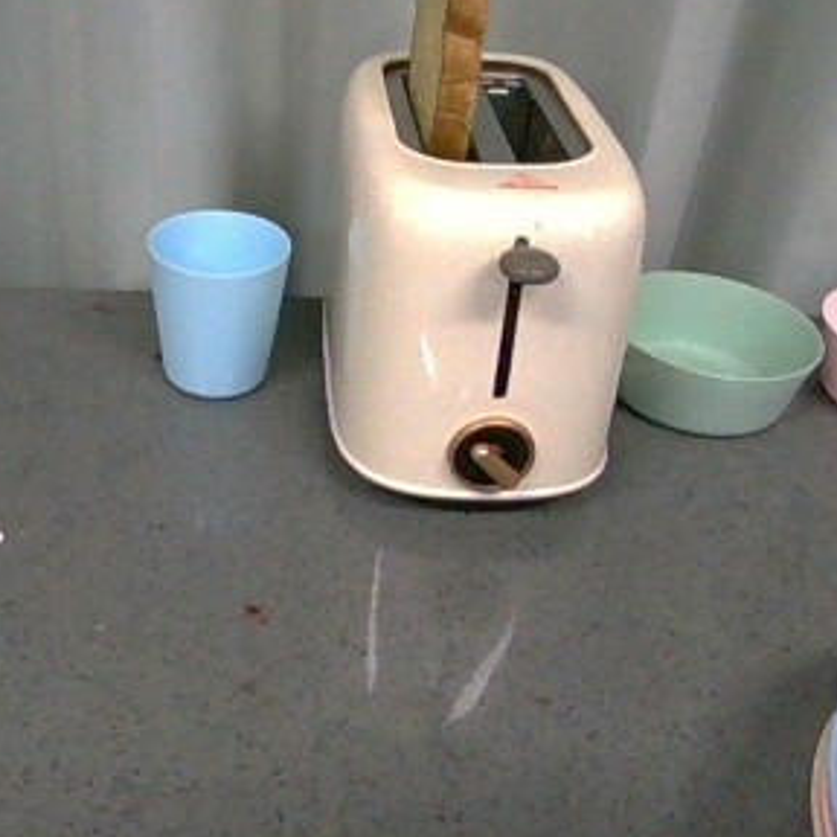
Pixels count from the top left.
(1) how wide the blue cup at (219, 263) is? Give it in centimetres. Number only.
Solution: 6.4
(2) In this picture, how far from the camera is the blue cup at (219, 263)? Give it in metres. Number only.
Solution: 0.652
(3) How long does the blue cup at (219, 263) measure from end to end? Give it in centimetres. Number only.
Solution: 10.3
